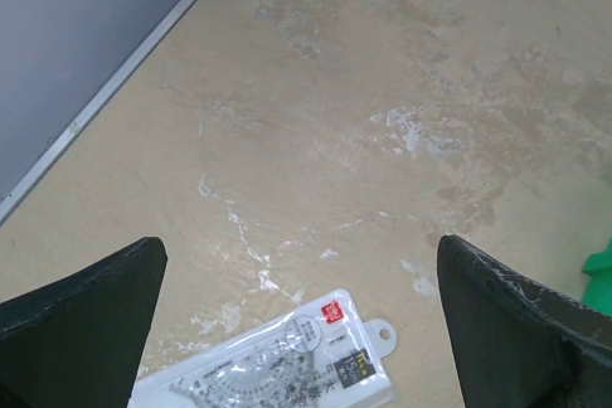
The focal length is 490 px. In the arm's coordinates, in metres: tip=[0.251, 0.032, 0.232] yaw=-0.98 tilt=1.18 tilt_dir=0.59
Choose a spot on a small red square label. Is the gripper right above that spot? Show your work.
Small red square label: at (333, 311)
Where the gripper would land: (306, 303)
Gap right in the picture ≈ 0.019 m
Gap up in the picture ≈ -0.006 m
Picture right, in the arm's axes = (cos(yaw), sin(yaw)) = (cos(-0.98), sin(-0.98)) = (0.557, -0.830)
Picture up, in the arm's axes = (-sin(yaw), cos(yaw)) = (0.830, 0.557)
Move = gap right × picture right + gap up × picture up = 0.019 × (0.557, -0.830) + (-0.006) × (0.830, 0.557) = (0.006, -0.019) m
Target = tip + move = (0.251, 0.032) + (0.006, -0.019) = (0.257, 0.013) m
Length of the move = √(0.006² + (-0.019)²) = 0.01992 m
Lined up (within 0.02 m)? 0.01992 < 0.02, so yes
